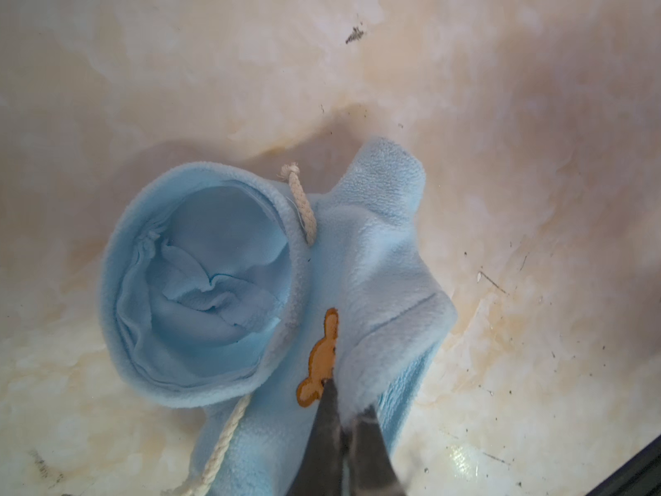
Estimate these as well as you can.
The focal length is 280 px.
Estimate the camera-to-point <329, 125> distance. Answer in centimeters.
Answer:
About 17.2 centimeters.
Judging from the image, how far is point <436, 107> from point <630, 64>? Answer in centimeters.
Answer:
Somewhere around 19.4 centimeters.
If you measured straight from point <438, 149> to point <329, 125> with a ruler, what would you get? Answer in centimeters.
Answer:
About 7.9 centimeters.
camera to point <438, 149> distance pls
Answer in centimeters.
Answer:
Its depth is about 18.9 centimeters.
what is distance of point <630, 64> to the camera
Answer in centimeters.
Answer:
Around 21.9 centimeters.
